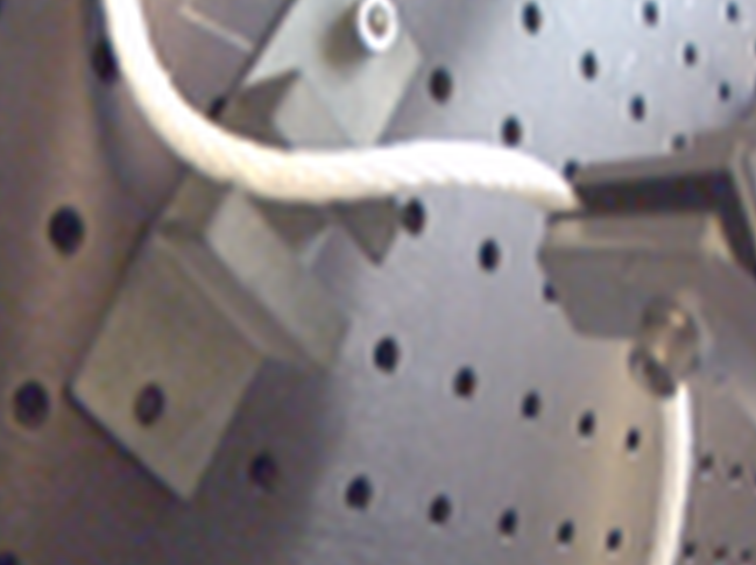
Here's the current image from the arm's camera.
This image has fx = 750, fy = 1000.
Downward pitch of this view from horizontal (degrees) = 56
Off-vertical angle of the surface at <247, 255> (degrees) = 88
